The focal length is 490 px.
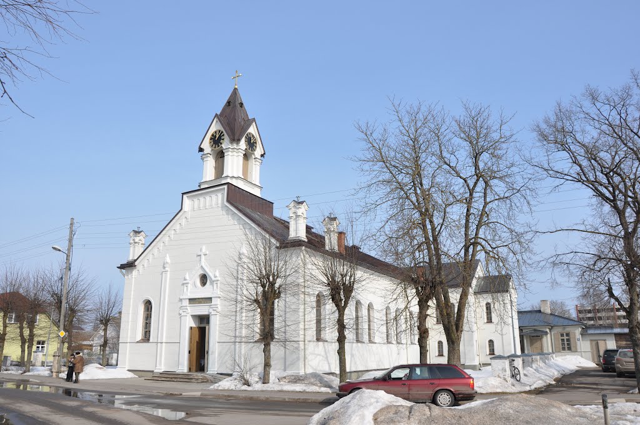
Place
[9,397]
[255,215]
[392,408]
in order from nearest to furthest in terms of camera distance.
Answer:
[392,408], [9,397], [255,215]

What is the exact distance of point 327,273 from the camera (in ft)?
78.4

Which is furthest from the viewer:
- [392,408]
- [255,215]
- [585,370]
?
[585,370]

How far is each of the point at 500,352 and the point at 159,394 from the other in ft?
106

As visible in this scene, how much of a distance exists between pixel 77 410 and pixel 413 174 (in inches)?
627

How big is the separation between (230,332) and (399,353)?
15.4m

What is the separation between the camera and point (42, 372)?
33.2 metres

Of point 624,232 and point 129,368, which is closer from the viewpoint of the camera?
point 624,232

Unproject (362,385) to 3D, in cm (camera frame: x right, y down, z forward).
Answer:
(142, 575, 1617)

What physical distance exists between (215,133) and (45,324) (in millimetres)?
36091

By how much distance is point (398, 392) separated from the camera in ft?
51.8

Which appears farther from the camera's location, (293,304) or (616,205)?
(293,304)

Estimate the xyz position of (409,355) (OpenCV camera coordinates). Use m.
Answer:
(7.40, 11.84, 40.09)

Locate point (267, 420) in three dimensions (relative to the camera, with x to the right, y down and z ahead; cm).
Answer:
(-140, 559, 1308)

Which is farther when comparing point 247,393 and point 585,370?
point 585,370

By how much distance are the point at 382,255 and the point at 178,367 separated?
15201 mm

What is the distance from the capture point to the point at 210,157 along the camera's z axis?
34031 mm

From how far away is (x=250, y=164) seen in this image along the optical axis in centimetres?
3466

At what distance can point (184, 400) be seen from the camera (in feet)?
60.7

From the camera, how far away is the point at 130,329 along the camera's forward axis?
3186 cm

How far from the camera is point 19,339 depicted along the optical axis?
5306cm

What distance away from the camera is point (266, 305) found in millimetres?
25984

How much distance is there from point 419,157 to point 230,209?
1268 centimetres
